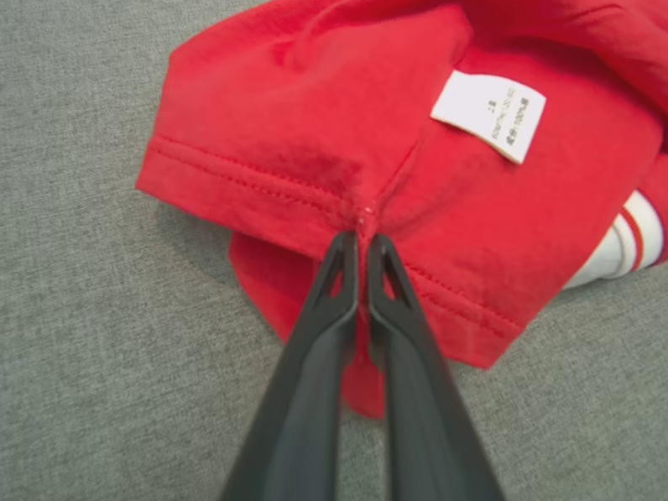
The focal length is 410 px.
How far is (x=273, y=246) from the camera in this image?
0.13 m

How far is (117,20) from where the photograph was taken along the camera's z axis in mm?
178

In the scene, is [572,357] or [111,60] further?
[111,60]

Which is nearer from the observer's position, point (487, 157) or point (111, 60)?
point (487, 157)

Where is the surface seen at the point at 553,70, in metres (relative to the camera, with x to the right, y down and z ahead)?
(0.084, -0.069, 0.148)

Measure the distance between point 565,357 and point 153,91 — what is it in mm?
186

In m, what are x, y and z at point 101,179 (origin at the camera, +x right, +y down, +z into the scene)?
(-0.082, -0.025, 0.144)

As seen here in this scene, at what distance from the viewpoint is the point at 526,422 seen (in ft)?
0.44

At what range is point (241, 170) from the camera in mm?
122

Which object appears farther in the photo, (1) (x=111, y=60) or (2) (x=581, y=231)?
(1) (x=111, y=60)

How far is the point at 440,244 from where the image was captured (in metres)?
0.13

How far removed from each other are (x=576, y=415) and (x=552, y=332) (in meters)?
0.03

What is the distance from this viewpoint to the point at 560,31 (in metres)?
0.14

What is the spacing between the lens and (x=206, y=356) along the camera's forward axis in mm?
127

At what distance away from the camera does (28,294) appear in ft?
0.42

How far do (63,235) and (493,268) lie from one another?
0.455ft

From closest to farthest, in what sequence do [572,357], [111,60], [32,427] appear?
[32,427], [572,357], [111,60]

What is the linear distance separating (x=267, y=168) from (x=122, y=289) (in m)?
0.06

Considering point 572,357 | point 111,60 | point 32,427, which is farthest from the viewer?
point 111,60

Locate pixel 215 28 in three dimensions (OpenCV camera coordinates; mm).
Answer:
(-43, -80, 143)

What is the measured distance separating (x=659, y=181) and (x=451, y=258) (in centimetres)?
8.3

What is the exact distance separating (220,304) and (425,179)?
7.7 centimetres

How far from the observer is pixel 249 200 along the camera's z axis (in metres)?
0.12
